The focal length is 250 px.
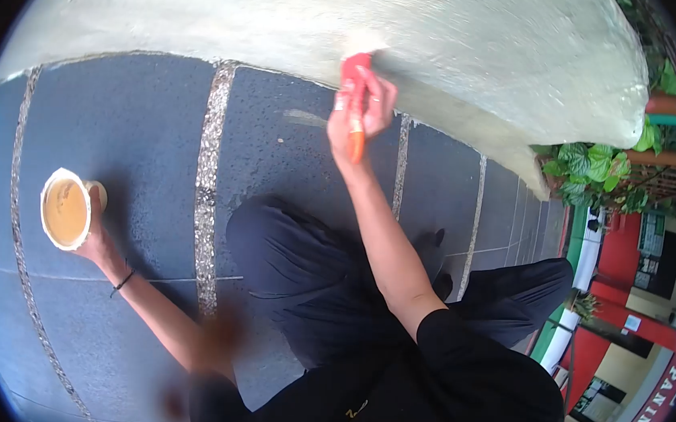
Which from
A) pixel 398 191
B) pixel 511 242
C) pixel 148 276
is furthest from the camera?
pixel 511 242

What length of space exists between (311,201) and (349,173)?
5.40 inches

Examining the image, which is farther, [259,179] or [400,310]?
[259,179]

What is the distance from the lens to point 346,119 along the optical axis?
0.970 feet

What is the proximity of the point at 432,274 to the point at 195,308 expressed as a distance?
536 millimetres

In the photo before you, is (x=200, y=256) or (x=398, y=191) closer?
(x=200, y=256)

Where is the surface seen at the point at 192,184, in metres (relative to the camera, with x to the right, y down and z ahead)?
(-0.230, -0.044, 0.340)

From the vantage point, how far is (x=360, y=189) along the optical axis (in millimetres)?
353

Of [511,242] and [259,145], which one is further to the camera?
[511,242]

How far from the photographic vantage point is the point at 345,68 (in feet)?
0.982

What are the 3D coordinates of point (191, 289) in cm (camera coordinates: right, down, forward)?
(-25.6, 13.4, 35.7)

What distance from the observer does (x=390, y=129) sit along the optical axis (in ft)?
1.815

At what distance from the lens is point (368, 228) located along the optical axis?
0.367m

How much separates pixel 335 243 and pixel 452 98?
369 millimetres

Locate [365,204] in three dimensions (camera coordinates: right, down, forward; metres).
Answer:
(0.040, -0.009, 0.357)

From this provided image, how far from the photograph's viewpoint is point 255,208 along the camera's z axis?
0.301 metres

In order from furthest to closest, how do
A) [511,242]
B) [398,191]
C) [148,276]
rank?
[511,242], [398,191], [148,276]

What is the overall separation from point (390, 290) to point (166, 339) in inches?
14.79

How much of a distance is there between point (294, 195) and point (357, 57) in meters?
0.263

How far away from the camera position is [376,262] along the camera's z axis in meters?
0.373

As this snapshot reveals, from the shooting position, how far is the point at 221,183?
14.50 inches

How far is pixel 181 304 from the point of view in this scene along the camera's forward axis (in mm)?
348

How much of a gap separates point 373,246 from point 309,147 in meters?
0.215
